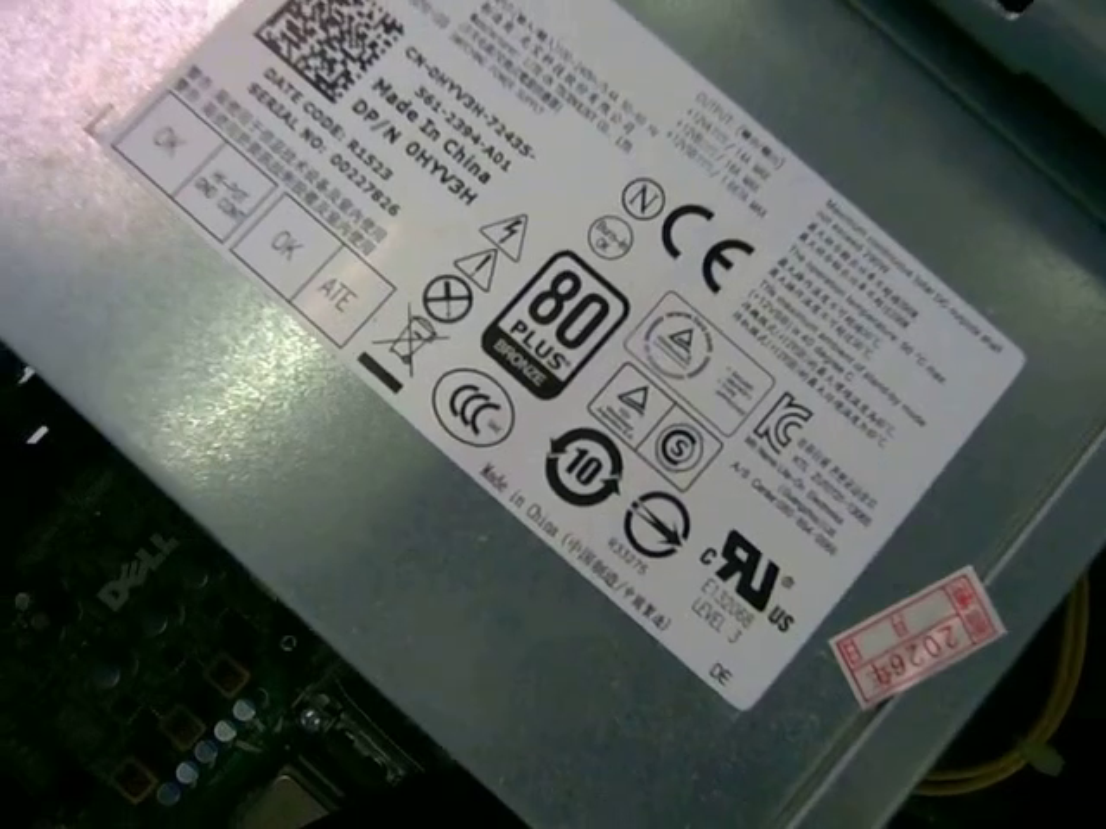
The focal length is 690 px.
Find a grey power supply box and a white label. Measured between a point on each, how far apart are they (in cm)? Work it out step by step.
Grey power supply box: at (597, 346), depth ~ 6.3 cm
White label: at (693, 370), depth ~ 6.3 cm
Gap across the image ~ 0.9 cm
Depth gap = 6.3 - 6.3 = 0.0 cm
Total distance = sqrt(gap across the image**2 + depth gap**2) = sqrt(0.9**2 + 0.0**2) = 0.9 cm
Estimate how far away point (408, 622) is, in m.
0.060
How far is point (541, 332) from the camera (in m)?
0.063
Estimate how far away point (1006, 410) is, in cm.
6.4
